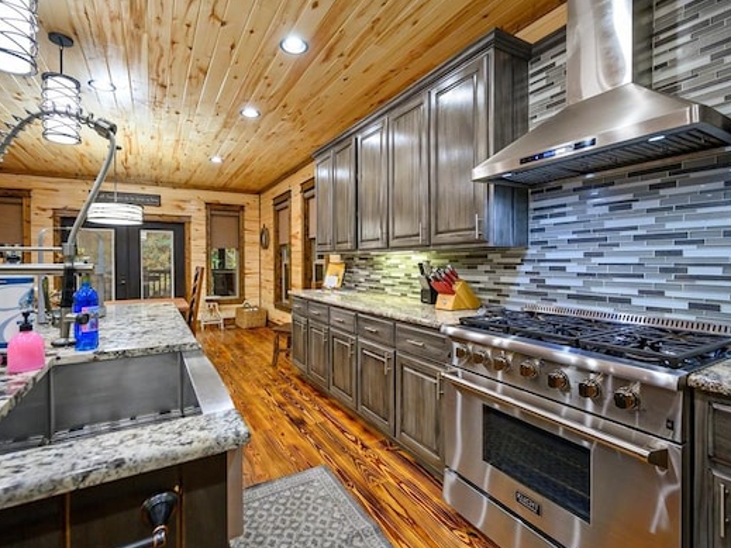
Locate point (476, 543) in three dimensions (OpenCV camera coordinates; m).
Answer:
(0.49, 1.20, 1.81)

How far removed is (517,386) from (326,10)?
2.17 m

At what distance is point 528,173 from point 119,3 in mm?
2358

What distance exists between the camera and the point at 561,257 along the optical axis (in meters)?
2.25

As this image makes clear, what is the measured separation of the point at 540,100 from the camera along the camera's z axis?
228cm

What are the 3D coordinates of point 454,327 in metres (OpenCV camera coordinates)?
(0.44, 0.27, 2.01)

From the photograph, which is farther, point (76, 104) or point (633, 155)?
point (76, 104)

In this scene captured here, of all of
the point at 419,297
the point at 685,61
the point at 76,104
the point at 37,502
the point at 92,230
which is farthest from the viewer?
the point at 92,230

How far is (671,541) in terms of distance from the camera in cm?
127

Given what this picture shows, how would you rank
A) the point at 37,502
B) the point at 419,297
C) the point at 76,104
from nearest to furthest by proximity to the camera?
the point at 37,502 → the point at 76,104 → the point at 419,297

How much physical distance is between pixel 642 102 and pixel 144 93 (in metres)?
3.38

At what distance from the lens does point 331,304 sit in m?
3.28

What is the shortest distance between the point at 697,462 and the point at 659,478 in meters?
0.12

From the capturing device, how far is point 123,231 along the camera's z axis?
6.49 m

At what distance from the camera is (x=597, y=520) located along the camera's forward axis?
1441 mm

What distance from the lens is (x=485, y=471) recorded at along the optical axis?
6.01ft

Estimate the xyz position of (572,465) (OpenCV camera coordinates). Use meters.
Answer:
(0.78, 0.72, 1.53)

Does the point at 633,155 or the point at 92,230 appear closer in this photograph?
the point at 633,155

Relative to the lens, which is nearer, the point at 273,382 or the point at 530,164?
the point at 530,164

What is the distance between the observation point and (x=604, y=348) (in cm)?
146

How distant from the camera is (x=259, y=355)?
5.00 metres

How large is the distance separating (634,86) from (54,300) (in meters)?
3.83

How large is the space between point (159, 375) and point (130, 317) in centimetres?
83
